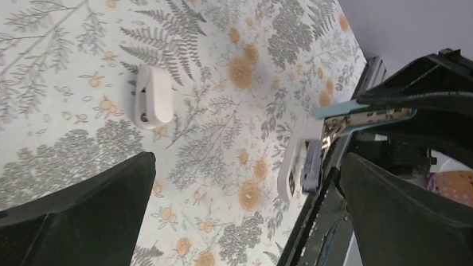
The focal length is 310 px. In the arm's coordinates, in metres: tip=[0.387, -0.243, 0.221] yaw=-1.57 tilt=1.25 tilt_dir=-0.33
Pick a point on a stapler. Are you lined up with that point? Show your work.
Stapler: at (153, 93)
Where the gripper would land if lowered straight down: (93, 174)
Error right in the picture ≈ 0.034 m
Error up in the picture ≈ 0.079 m
Picture right, in the arm's axes = (cos(yaw), sin(yaw)) = (cos(-1.57), sin(-1.57)) = (0.001, -1.000)
Picture up, in the arm's axes = (-sin(yaw), cos(yaw)) = (1.000, 0.001)
Move = error right × picture right + error up × picture up = 0.034 × (0.001, -1.000) + 0.079 × (1.000, 0.001) = (0.079, -0.034) m
Target = tip + move = (0.387, -0.243) + (0.079, -0.034) = (0.466, -0.277) m
Length of the move = √(0.079² + (-0.034)²) = 0.086 m
Lined up (within 0.02 m)? 0.086 ≥ 0.02, so no
